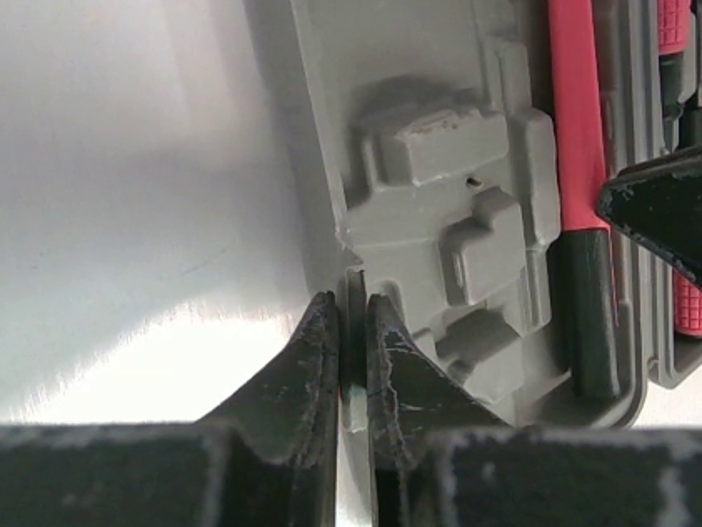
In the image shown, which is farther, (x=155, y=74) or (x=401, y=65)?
(x=401, y=65)

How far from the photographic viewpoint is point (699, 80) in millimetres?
239

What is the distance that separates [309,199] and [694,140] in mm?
170

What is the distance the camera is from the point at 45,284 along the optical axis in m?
0.14

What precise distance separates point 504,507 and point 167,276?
130mm

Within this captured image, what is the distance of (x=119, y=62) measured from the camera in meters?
0.14

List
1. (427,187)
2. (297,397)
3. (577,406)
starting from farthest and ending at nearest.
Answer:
(577,406), (427,187), (297,397)

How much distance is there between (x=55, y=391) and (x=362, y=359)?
0.07 metres

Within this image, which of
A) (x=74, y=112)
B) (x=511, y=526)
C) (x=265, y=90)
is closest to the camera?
(x=511, y=526)

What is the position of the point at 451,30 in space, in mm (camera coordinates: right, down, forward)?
(28, -66, 179)

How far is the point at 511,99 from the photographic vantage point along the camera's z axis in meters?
0.19

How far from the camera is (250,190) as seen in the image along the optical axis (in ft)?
0.53

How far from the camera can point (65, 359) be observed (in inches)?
5.67

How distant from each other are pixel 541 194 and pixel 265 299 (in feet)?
0.30

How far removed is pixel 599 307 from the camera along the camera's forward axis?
221 millimetres

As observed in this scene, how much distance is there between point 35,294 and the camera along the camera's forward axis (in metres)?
0.14

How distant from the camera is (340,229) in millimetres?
151

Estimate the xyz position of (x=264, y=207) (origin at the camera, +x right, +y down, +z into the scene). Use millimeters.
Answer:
(-22, -14, 164)

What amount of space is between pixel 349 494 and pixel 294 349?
0.11 metres

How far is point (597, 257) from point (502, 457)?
0.636 ft

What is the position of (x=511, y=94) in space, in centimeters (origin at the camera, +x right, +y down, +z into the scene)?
(4.8, -5.1, 19.3)

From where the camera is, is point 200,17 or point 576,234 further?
point 576,234
